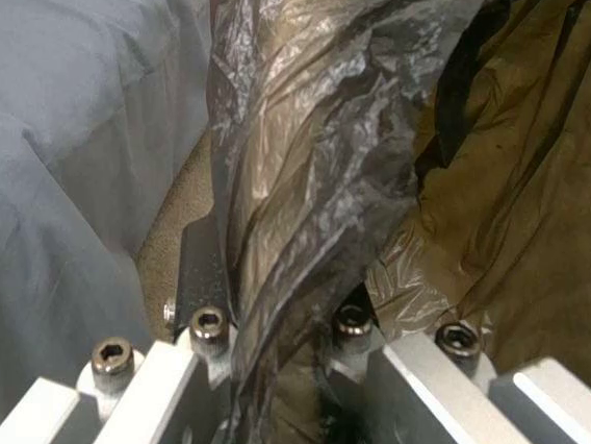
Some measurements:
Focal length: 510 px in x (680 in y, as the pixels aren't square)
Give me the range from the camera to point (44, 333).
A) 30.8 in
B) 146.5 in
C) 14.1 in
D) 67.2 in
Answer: C) 14.1 in
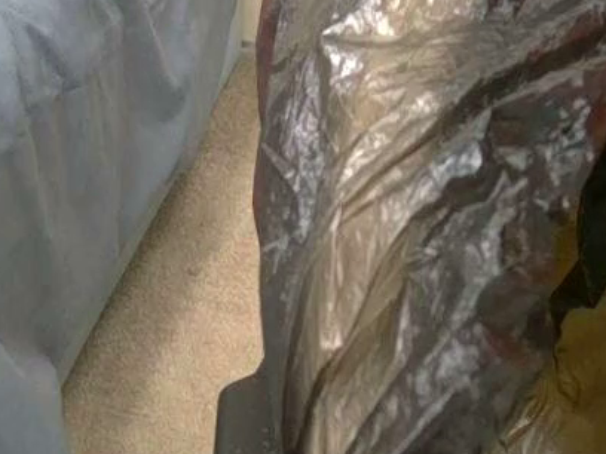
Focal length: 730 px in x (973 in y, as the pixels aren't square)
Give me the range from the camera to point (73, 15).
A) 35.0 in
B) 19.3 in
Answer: B) 19.3 in
